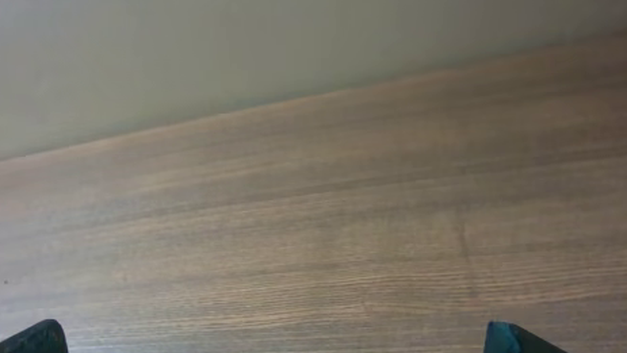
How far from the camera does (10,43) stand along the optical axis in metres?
0.595

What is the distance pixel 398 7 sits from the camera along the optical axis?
0.564 metres

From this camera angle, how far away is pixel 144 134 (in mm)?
643

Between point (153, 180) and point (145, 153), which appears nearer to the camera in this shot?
point (153, 180)

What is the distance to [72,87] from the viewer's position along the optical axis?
0.630 meters

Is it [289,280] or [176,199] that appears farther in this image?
[176,199]

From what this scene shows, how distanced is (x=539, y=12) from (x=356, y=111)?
0.847 feet

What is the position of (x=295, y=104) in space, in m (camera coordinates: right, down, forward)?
(-0.026, -0.098, 0.605)

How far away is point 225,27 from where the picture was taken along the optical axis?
1.903 feet

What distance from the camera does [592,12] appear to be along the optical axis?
0.564m

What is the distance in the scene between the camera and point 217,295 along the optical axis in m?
0.344

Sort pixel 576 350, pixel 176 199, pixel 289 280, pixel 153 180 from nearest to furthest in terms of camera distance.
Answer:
1. pixel 576 350
2. pixel 289 280
3. pixel 176 199
4. pixel 153 180

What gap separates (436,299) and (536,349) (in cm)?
22.8

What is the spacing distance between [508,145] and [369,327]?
0.234 metres

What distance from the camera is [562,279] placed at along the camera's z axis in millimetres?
293

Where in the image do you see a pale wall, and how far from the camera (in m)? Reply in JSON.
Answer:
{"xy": [191, 22], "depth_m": 0.577}

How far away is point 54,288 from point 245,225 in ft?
0.624

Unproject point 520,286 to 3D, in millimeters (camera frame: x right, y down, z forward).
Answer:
(135, 72, 295)
